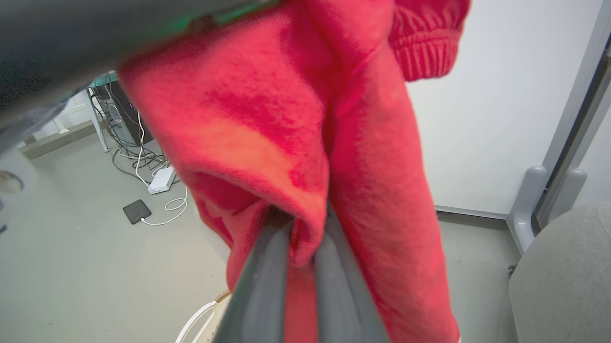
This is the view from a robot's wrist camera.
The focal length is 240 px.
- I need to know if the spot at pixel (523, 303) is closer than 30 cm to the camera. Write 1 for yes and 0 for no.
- 0
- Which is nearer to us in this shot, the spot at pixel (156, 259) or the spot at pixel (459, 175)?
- The spot at pixel (459, 175), it seems.
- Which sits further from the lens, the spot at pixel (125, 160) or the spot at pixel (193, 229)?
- I think the spot at pixel (125, 160).
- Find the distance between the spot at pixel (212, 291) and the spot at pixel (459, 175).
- About 75.5 cm, straight-line.
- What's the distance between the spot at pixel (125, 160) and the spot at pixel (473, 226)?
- approx 192.8 cm
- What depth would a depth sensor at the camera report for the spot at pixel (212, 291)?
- I'd estimate 64.2 cm.
